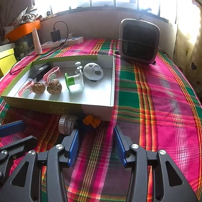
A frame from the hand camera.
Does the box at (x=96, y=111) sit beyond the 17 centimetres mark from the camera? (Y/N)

N

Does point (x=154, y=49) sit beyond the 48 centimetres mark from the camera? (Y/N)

N

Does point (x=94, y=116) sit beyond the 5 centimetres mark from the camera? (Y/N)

Y

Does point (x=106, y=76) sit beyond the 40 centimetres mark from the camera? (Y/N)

N

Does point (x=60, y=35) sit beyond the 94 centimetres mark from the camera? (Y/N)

N

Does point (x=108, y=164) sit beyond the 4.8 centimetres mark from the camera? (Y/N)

Y

